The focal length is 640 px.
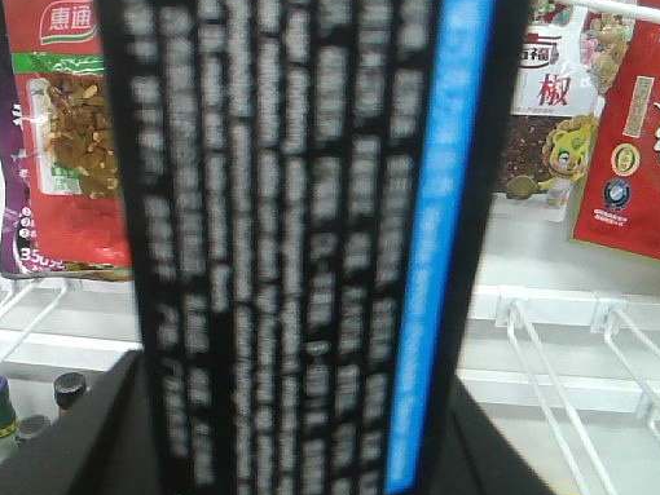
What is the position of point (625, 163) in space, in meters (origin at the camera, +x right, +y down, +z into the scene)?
(0.234, -0.067, 0.528)

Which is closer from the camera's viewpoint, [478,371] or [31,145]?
[31,145]

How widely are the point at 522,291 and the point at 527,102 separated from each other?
190 mm

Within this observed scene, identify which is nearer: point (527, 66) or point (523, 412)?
point (527, 66)

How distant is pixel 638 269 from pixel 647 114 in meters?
0.158

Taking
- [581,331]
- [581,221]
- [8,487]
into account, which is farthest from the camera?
[581,331]

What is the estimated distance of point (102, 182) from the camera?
1.523 feet

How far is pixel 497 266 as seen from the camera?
0.601 metres

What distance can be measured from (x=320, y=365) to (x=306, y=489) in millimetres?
16

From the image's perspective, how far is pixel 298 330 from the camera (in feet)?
0.199

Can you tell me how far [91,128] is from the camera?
445 millimetres

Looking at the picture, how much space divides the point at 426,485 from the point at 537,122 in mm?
454

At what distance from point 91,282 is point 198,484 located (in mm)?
560

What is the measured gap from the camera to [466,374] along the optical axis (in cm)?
64.2

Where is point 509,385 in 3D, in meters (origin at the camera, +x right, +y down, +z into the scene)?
(0.172, 0.134, 0.640)

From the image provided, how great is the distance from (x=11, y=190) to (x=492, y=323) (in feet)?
1.441

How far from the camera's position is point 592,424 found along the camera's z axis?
694 millimetres

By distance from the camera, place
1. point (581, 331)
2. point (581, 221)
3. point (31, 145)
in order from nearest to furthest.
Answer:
1. point (31, 145)
2. point (581, 221)
3. point (581, 331)

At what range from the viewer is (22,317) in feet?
2.098

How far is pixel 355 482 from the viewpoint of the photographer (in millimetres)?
69

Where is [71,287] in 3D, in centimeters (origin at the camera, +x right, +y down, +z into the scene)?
(-24.5, 3.8, 59.3)

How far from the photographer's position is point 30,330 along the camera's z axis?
0.628 metres

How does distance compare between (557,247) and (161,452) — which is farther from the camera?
(557,247)
